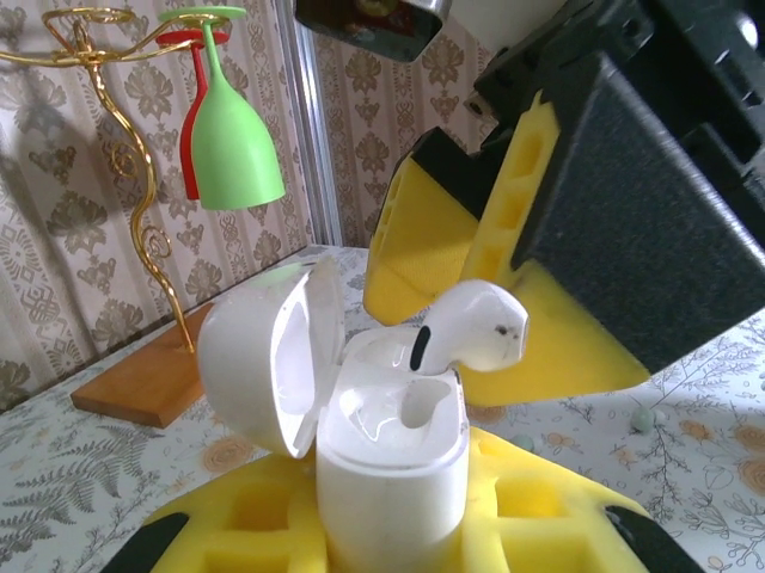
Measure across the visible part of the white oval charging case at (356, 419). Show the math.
Real size ≈ 4.6 cm
Opposite edges: (247, 282), (453, 541)
Size in pixels = sqrt((453 - 247)^2 + (541 - 282)^2) = 331 px
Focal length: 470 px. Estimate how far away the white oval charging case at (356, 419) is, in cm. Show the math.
Distance = focal length * real size / size in pixels = 470 * 4.6 / 331 = 6.5 cm
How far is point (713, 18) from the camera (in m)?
0.09
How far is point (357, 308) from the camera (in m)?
0.61
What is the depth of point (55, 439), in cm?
42.7
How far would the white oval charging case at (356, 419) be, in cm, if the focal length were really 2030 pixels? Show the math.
Distance = focal length * real size / size in pixels = 2030 * 4.6 / 331 = 28.2 cm
